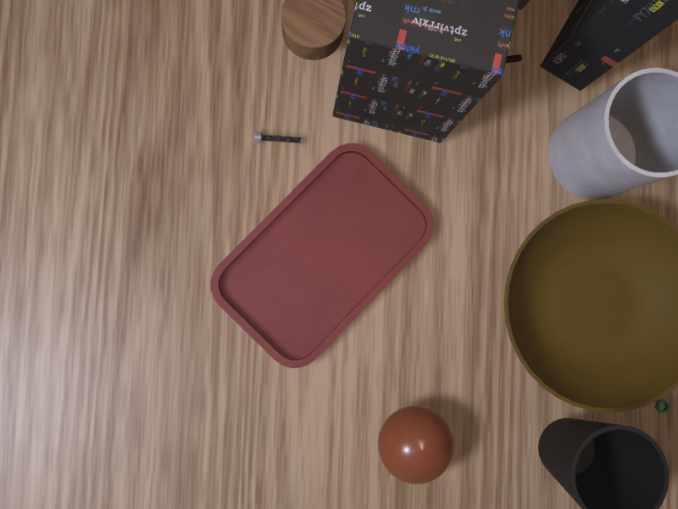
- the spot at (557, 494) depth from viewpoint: 57.3 cm.
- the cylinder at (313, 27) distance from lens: 55.4 cm.
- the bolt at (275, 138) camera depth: 57.0 cm.
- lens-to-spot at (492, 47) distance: 41.1 cm.
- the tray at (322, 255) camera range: 57.1 cm.
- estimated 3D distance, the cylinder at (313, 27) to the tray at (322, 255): 17.6 cm.
